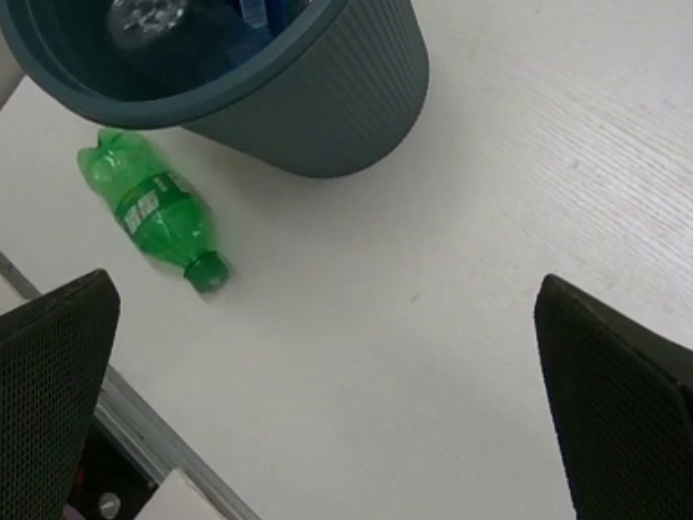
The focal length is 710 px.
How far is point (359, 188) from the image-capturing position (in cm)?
55.6

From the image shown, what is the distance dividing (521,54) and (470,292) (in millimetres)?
186

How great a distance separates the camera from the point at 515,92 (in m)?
0.53

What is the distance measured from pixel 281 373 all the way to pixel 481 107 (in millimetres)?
257

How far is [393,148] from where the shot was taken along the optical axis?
1.808 ft

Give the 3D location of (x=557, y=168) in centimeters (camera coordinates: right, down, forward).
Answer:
(15.4, -6.7, 50.9)

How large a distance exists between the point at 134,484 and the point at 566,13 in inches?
19.68

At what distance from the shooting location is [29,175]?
0.67 m

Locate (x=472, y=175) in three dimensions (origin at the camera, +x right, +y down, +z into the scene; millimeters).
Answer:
(95, -64, 529)

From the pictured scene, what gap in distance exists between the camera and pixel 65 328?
12.5 centimetres

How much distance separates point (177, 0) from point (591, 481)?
1.407 ft

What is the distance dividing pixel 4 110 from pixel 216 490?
42.4 cm

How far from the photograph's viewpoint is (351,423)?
0.53 m

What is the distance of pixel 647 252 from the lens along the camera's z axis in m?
0.48

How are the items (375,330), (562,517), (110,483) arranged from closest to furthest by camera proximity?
(562,517) < (375,330) < (110,483)

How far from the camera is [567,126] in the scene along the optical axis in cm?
51.0

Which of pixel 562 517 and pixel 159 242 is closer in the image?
pixel 562 517

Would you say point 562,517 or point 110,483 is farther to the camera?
point 110,483

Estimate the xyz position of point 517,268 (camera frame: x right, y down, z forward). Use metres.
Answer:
(0.123, 0.006, 0.508)

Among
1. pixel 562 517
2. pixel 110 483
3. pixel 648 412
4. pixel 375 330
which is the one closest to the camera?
pixel 648 412

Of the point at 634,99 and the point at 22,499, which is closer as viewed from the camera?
the point at 22,499

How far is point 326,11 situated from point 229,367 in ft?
1.10

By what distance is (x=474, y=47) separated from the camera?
21.34 inches
